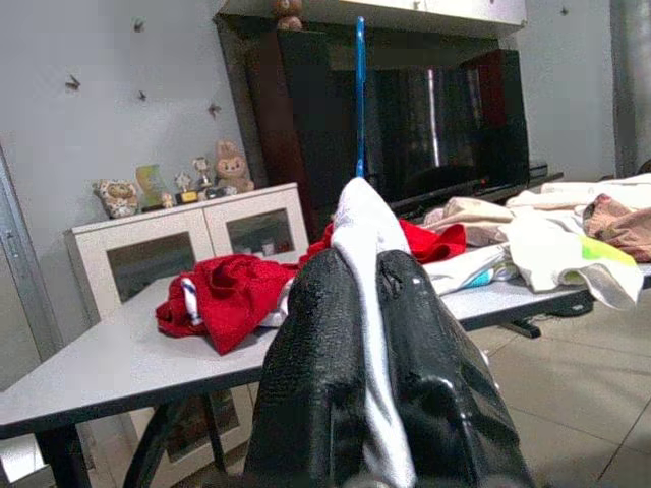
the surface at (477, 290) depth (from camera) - 54.1 cm
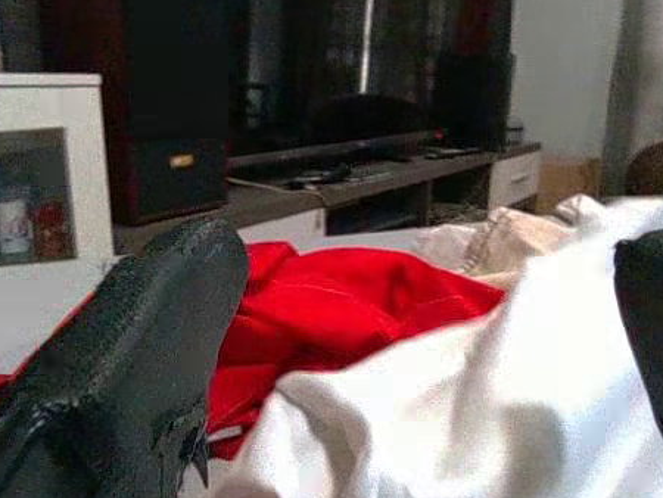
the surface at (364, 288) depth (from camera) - 36.5 cm
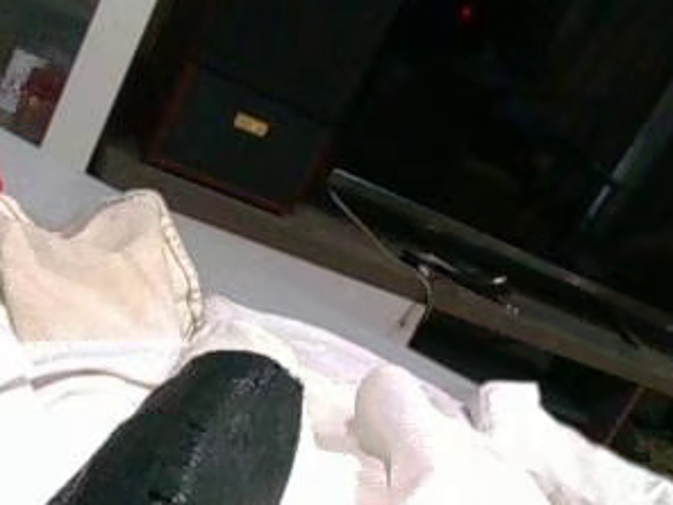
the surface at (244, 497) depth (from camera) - 8.8 cm
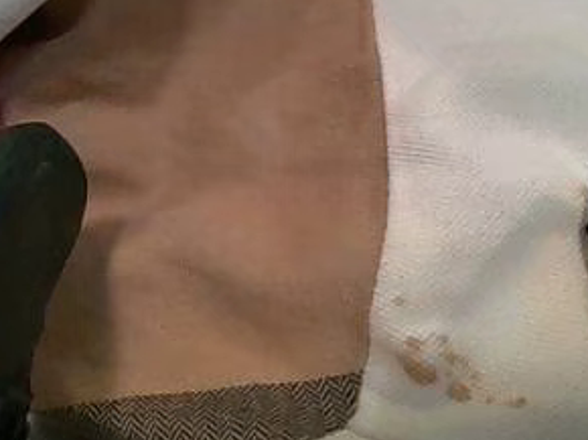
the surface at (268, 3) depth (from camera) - 13.2 cm
